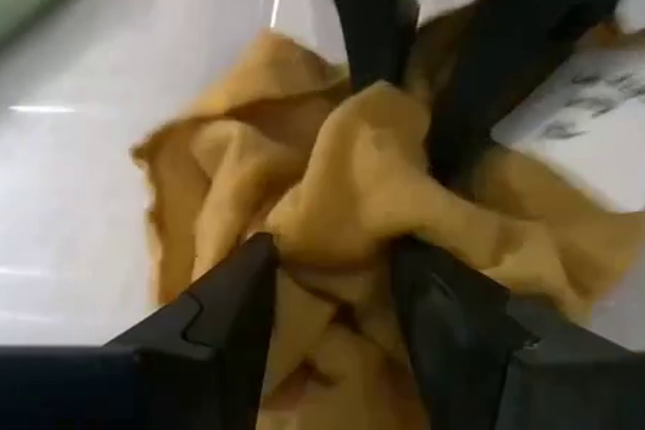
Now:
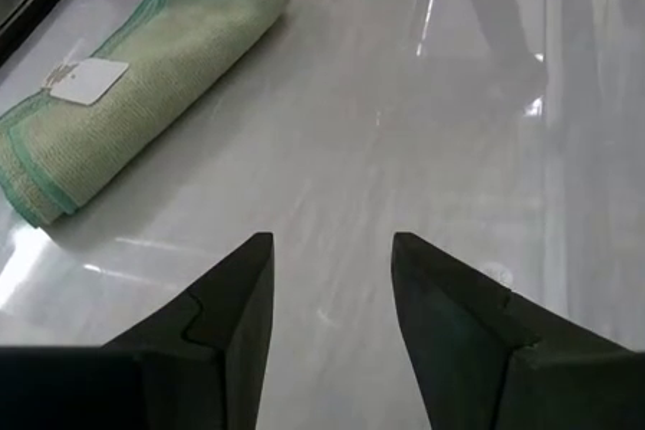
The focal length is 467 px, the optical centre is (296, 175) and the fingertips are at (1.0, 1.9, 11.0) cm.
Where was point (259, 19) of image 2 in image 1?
out of view
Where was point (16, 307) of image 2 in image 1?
out of view
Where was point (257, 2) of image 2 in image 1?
out of view
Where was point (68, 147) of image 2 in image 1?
out of view
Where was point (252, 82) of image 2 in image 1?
[32, 60]
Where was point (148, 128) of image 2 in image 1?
out of view
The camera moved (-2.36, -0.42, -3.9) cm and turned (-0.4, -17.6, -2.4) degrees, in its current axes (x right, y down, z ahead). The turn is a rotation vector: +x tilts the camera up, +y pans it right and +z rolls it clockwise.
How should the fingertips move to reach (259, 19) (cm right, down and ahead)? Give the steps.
In image 1: out of view, so can't triangulate
Depth: about 28.7 cm
Right of the camera = (x - centre x) * depth / focal length = (259 - 296) * 28.7 / 467 = -2.3 cm
Down from the camera = (y - centre y) * depth / focal length = (19 - 175) * 28.7 / 467 = -9.6 cm
Offset = (right, down, depth) - fingertips = (-2.3, -9.6, 28.7) - (1.0, 1.9, 11.0) = (-3.3, -11.5, 17.7) cm
Is that point where the fingertips would close? no
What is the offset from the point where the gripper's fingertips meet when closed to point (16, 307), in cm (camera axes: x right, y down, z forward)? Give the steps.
In image 1: out of view, so can't triangulate
Depth: about 23.7 cm
Right of the camera: about -14.4 cm
Down from the camera: about 6.7 cm
Offset = (right, down, depth) - fingertips = (-14.4, 6.7, 23.7) - (1.0, 1.9, 11.0) = (-15.4, 4.8, 12.7) cm
Is that point where the fingertips would close? no
